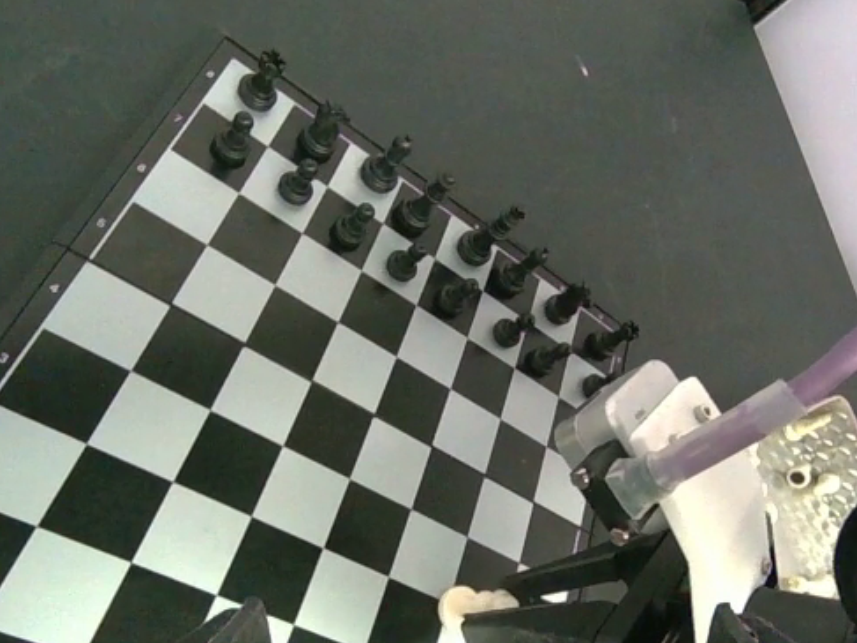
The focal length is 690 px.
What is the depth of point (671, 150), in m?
0.551
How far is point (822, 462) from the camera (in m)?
0.524
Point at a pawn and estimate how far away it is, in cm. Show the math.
Location: (231, 141)
Opposite edges: (221, 165), (247, 113)
Size in pixels = sqrt((247 - 221)**2 + (165 - 113)**2) = 58 px
Actual size ~ 2.6 cm
Depth = focal length * actual size / size in pixels = 690 * 2.6 / 58 = 30.9 cm
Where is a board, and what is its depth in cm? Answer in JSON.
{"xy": [220, 414], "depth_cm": 27.0}
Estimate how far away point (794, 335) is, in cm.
58.4
